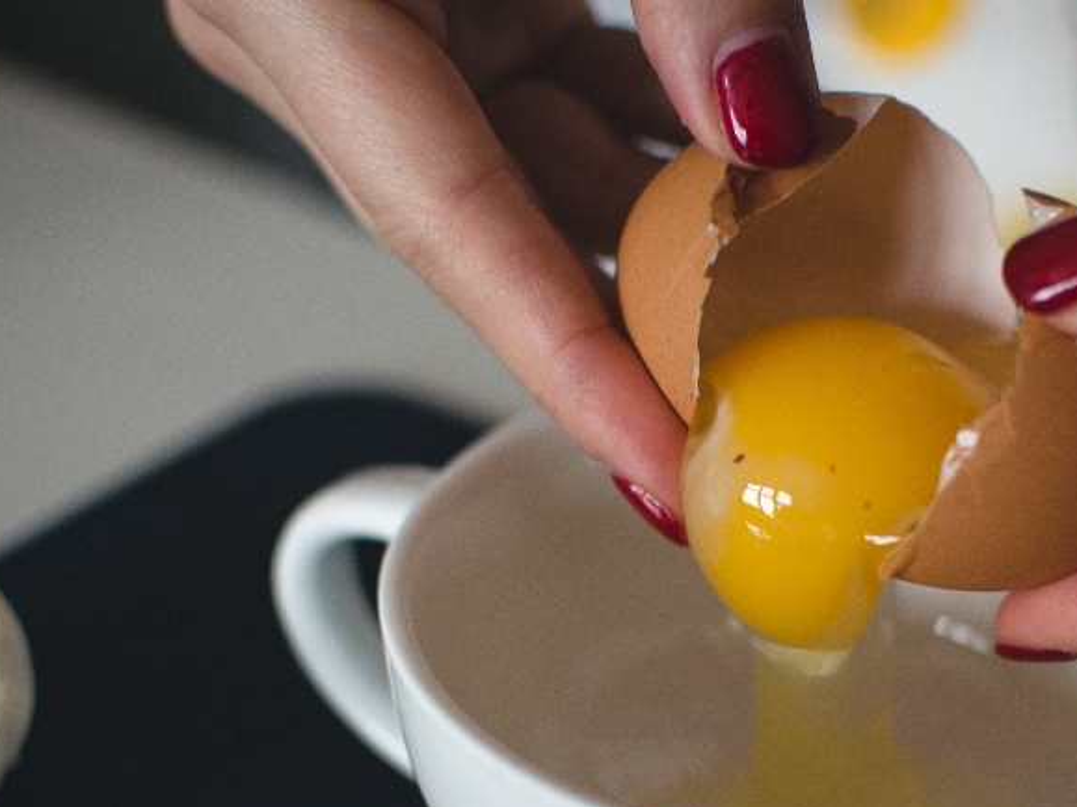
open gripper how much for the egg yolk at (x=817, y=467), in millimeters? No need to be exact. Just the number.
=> 37
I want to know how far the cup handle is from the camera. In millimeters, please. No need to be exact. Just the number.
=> 285
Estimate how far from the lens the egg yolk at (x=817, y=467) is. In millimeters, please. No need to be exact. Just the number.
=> 252
